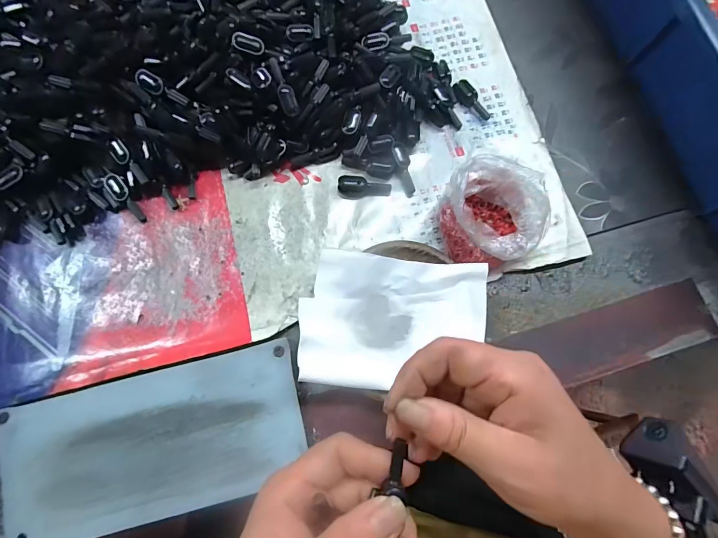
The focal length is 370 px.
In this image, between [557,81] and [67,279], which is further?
[557,81]

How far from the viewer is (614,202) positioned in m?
0.318

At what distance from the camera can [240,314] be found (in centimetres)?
28.1

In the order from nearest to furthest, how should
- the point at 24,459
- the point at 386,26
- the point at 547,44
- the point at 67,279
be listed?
the point at 24,459 < the point at 67,279 < the point at 386,26 < the point at 547,44

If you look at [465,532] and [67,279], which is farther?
[465,532]

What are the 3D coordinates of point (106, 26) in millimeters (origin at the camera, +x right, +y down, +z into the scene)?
(-193, -185, 283)

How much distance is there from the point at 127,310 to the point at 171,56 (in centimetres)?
19.4

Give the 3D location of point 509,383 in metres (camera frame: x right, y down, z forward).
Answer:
(0.070, 0.054, 0.174)

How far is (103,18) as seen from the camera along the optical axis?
0.283m

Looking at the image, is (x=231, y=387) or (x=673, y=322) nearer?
(x=231, y=387)

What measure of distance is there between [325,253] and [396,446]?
135 mm

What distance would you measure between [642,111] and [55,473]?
0.543m

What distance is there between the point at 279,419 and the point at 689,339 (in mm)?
318

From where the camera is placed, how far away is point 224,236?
0.970 ft

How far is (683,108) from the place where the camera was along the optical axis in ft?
0.997

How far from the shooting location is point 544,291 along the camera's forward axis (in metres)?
0.295

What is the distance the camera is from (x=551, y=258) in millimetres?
295

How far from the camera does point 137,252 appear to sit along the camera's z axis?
0.290 meters

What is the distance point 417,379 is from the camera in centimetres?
18.4

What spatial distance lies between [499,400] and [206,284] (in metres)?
0.220

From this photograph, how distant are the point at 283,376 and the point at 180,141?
19.5 cm

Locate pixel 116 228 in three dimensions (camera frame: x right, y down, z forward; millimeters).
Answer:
(-193, -32, 296)

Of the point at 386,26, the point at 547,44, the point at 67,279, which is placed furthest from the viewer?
the point at 547,44
